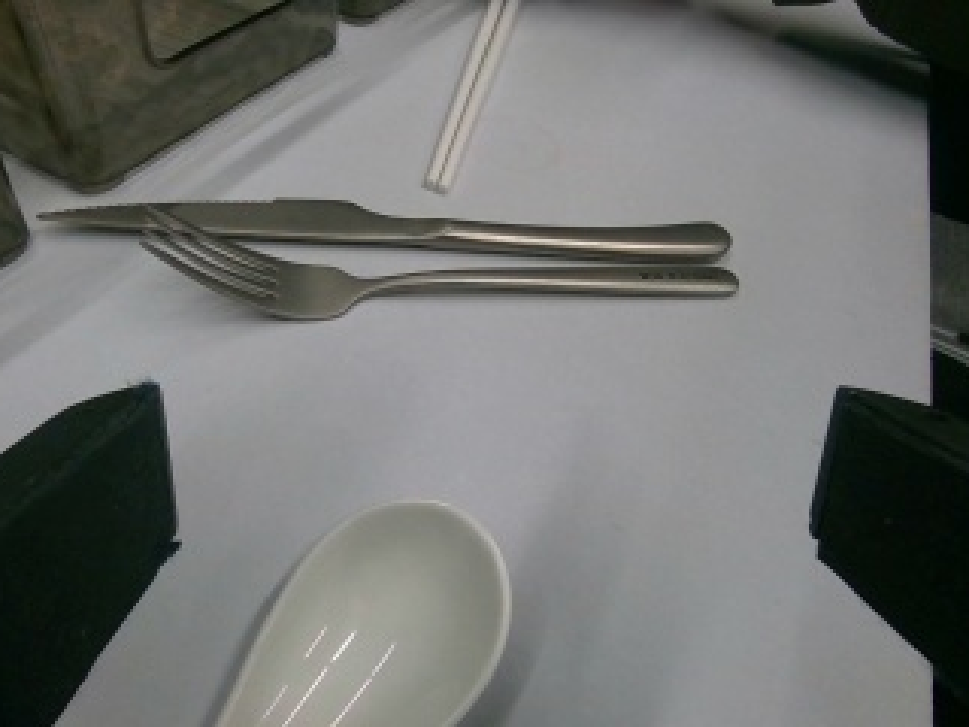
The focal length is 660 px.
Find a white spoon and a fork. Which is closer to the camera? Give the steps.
White spoon: pixel (377, 646), depth ≈ 13.9 cm
Fork: pixel (298, 292), depth ≈ 20.0 cm
Comparison: 13.9 < 20.0
Closer: white spoon
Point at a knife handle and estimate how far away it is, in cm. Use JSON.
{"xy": [697, 240], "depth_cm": 23.6}
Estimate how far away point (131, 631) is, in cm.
13.4
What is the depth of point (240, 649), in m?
0.14
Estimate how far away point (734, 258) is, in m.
0.24
